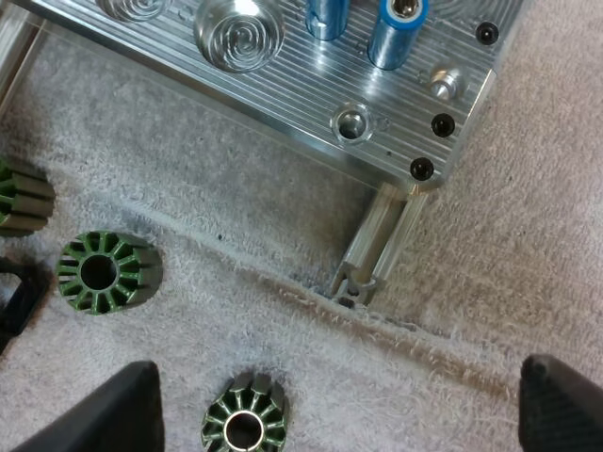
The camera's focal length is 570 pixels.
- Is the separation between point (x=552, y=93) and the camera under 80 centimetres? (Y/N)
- Y
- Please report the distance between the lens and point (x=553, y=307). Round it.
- It's about 31 centimetres away.
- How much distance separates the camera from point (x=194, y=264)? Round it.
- About 31 centimetres from the camera.
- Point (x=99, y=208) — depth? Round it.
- It's roughly 31 centimetres from the lens.
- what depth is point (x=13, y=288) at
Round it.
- Its depth is about 29 centimetres.
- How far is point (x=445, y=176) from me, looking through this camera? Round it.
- Approximately 25 centimetres.
